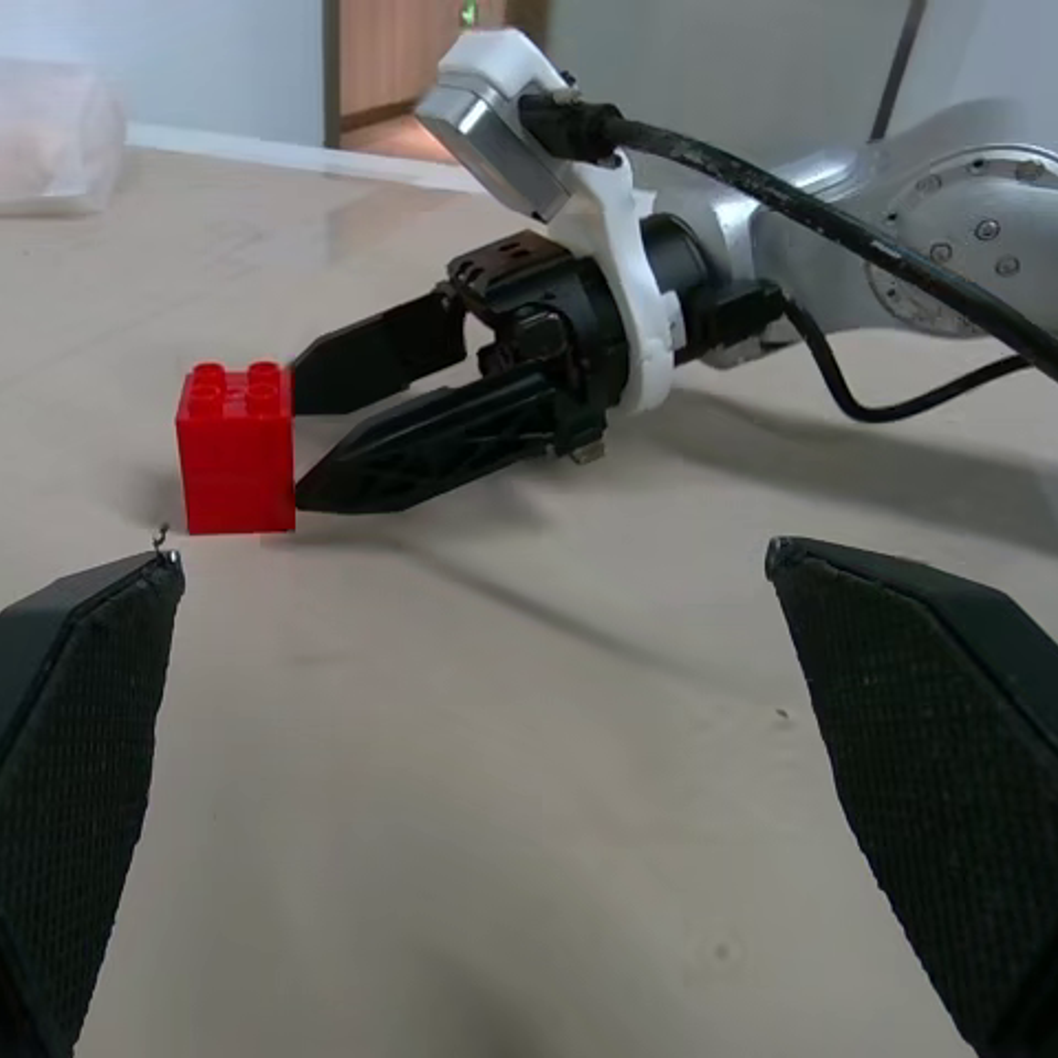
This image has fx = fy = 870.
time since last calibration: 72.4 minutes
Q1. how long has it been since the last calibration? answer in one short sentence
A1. it's been 72.4 minutes since the last calibration.

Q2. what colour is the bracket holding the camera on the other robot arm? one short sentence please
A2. the bracket is white.

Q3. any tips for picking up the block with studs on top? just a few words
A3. grip opposite flat sides, squeeze gently

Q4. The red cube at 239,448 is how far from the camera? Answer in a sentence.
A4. The red cube at 239,448 has a depth from the camera of 0.240 metres.

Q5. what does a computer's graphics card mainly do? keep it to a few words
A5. renders images for the display

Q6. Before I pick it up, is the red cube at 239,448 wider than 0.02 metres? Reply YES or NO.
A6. YES

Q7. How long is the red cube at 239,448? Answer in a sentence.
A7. Tip to tip, the red cube at 239,448 measures about 0.048 metres.

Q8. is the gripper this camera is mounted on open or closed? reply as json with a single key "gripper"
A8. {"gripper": "open"}

